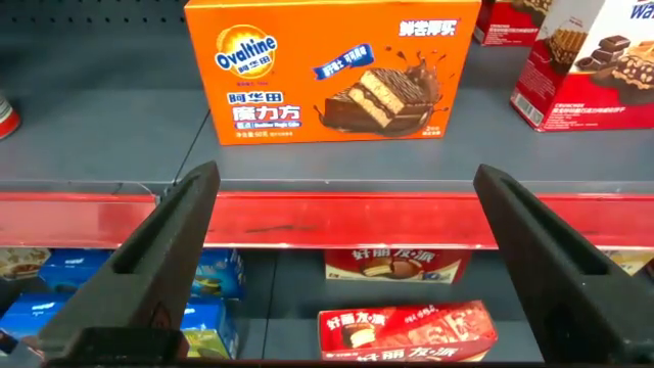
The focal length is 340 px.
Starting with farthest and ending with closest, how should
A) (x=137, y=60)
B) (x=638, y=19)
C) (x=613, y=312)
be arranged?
(x=137, y=60) > (x=638, y=19) > (x=613, y=312)

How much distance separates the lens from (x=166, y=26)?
0.458 metres

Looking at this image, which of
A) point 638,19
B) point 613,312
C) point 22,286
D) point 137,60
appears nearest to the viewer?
point 613,312

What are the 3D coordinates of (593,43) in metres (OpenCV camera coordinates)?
(0.185, -0.097, 0.230)

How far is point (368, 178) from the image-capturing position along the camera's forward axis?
23.8 centimetres

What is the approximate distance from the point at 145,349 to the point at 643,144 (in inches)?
13.90

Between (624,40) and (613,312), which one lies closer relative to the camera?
(613,312)

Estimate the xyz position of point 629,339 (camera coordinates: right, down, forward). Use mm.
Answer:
(55, 29, 61)

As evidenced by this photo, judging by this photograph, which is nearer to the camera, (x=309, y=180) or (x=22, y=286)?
(x=309, y=180)

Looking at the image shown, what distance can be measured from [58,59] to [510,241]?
0.502 meters

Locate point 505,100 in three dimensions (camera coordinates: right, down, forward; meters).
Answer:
(0.173, -0.080, 0.320)

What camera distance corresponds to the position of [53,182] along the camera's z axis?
0.786ft

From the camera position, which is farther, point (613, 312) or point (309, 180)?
point (309, 180)

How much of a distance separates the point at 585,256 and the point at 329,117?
0.659ft

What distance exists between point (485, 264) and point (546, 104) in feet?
1.534

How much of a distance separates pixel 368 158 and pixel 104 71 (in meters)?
0.322

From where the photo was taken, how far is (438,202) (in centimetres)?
23.3

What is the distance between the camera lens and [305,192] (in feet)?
0.775

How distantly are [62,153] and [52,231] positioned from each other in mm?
62

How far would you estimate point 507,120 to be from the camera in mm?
293

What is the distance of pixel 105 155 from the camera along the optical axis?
26.1 centimetres

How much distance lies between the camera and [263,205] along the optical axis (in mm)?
238

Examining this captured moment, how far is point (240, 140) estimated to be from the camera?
0.270 meters
